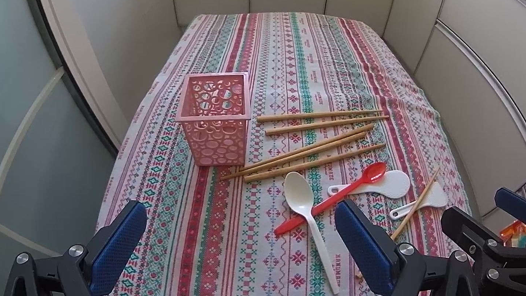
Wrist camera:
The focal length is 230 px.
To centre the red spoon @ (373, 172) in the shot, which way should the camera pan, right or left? right
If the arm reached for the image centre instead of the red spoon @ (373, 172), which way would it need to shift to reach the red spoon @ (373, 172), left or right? right
